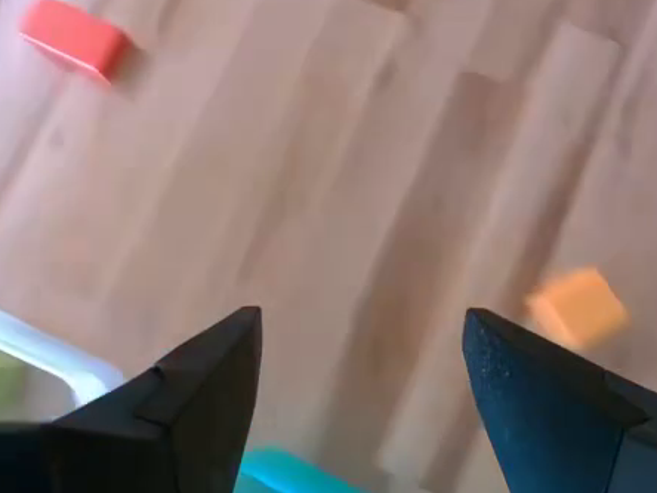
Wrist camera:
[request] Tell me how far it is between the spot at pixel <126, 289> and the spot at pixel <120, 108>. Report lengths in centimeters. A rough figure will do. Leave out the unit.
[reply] 11
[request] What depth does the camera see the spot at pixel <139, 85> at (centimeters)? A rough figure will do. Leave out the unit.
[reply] 30
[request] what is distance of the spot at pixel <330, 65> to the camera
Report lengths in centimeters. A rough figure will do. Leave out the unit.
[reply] 29
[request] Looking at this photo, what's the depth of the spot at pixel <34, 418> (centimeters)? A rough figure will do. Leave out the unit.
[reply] 27
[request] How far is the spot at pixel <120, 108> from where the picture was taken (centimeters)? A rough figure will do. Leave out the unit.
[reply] 30
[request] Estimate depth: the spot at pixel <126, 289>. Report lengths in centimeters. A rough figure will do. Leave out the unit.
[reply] 28
